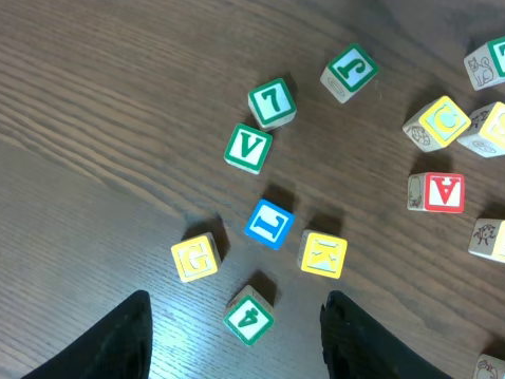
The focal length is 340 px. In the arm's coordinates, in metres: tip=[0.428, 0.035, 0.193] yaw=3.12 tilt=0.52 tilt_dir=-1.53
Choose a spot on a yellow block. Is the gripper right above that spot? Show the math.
Yellow block: pixel (194, 251)
Spot straight below the gripper: (241, 244)
Offset right in the picture ≈ -0.036 m
Offset up in the picture ≈ -0.004 m
Picture right, in the arm's axes = (cos(yaw), sin(yaw)) = (cos(3.12), sin(3.12)) = (-1.000, 0.022)
Picture up, in the arm's axes = (-sin(yaw), cos(yaw)) = (-0.022, -1.000)
Move = offset right × picture right + offset up × picture up = -0.036 × (-1.000, 0.022) + (-0.004) × (-0.022, -1.000) = (0.036, 0.003) m
Goal = tip + move = (0.428, 0.035) + (0.036, 0.003) = (0.464, 0.038) m
Distance to move = √(0.036² + 0.003²) = 0.036 m
Lined up (within 0.02 m)? 0.036 ≥ 0.02, so no
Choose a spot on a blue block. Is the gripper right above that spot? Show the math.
Blue block: pixel (269, 224)
Spot straight below the gripper: (241, 244)
Offset right in the picture ≈ 0.022 m
Offset up in the picture ≈ 0.018 m
Picture right, in the arm's axes = (cos(yaw), sin(yaw)) = (cos(3.12), sin(3.12)) = (-1.000, 0.022)
Picture up, in the arm's axes = (-sin(yaw), cos(yaw)) = (-0.022, -1.000)
Move = offset right × picture right + offset up × picture up = 0.022 × (-1.000, 0.022) + 0.018 × (-0.022, -1.000) = (-0.022, -0.018) m
Goal = tip + move = (0.428, 0.035) + (-0.022, -0.018) = (0.406, 0.017) m
Distance to move = √((-0.022)² + (-0.018)²) = 0.028 m
Lined up (within 0.02 m)? 0.028 ≥ 0.02, so no
